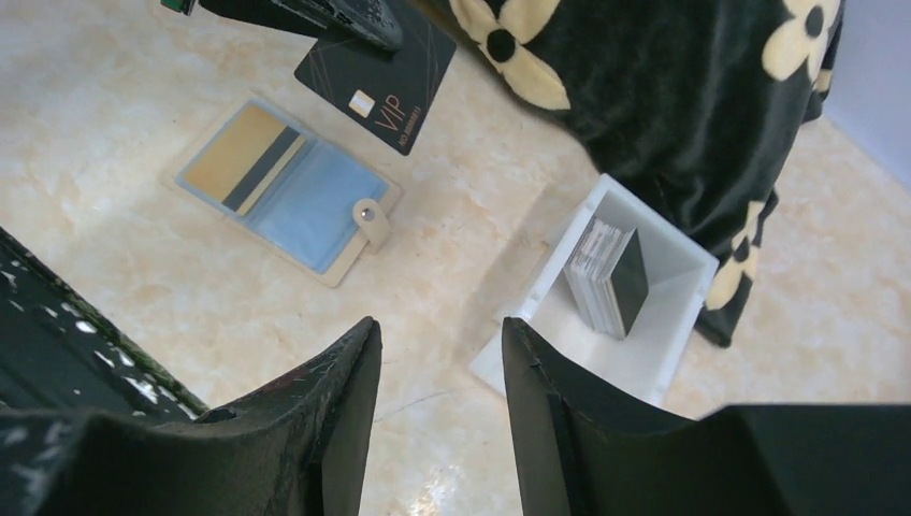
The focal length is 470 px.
Assume the gripper stays where it is. Does the gold card at <243, 149> need to move right to align with it?
(a) No (b) Yes
=> (b) Yes
Find the white tray at <666, 366> in the image. Is the gold card at <243, 149> to the right or left of it?
(a) right (b) left
=> (b) left
Would you say my fingertips are to the right of the black card at <377, 76>?
(a) No (b) Yes
=> (b) Yes
